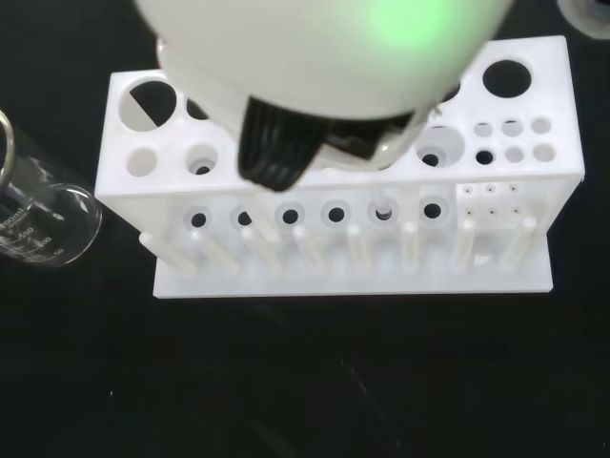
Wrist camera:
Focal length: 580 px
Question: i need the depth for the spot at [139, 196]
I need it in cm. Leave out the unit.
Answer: 28.6

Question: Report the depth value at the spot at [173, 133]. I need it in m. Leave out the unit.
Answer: 0.291

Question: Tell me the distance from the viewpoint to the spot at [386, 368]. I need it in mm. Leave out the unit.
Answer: 326

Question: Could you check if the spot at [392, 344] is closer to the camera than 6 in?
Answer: No

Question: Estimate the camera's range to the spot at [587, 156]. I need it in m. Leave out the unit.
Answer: 0.349

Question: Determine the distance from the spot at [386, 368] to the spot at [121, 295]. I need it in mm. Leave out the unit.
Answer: 169

